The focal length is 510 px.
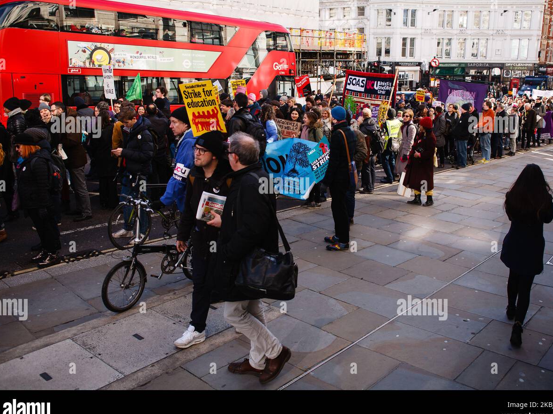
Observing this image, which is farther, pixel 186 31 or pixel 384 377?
pixel 186 31

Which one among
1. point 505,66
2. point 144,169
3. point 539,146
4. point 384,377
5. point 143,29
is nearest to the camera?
point 384,377

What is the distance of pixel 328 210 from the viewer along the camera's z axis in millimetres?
9689

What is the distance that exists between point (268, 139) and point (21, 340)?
231 inches

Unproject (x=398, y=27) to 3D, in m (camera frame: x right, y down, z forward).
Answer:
(12.79, -18.80, 53.17)

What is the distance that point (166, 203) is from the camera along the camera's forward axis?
541 centimetres

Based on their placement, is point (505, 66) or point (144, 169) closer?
point (144, 169)

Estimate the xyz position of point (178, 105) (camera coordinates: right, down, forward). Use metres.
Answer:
(-3.20, -3.33, 16.71)

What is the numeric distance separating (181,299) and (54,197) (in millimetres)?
2602

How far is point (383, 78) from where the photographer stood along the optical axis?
11.9 metres

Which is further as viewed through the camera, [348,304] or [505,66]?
[505,66]

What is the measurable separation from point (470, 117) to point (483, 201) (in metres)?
4.74

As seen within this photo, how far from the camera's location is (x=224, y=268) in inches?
148

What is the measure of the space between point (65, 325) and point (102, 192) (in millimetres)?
4667

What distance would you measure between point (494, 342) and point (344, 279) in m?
1.97

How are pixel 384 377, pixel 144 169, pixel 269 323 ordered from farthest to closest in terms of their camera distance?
1. pixel 144 169
2. pixel 269 323
3. pixel 384 377

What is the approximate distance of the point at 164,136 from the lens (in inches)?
387

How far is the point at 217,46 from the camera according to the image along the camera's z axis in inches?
685

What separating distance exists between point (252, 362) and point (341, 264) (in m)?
2.90

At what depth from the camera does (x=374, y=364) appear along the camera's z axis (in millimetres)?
4286

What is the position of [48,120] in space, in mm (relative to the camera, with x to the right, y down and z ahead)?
(-3778, -1440, 8513)

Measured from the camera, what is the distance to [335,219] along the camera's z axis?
728 centimetres

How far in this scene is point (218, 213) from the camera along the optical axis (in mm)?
4195
